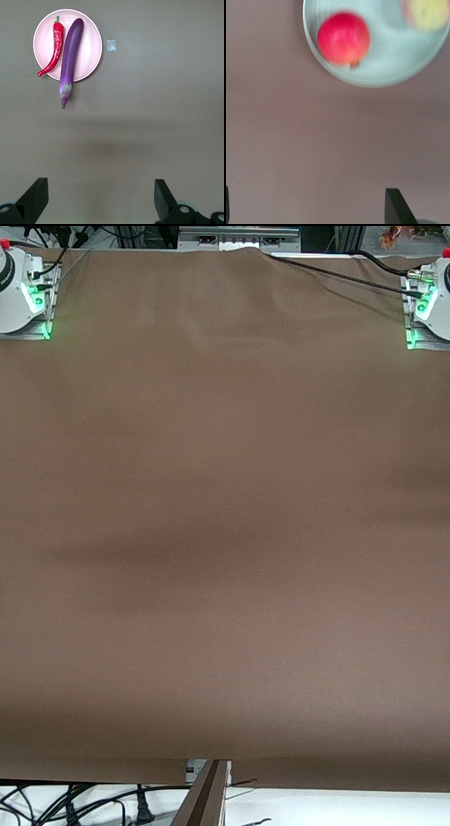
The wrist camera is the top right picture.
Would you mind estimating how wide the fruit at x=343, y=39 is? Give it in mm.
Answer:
78 mm
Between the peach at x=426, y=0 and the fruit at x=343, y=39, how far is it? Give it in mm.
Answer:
124 mm
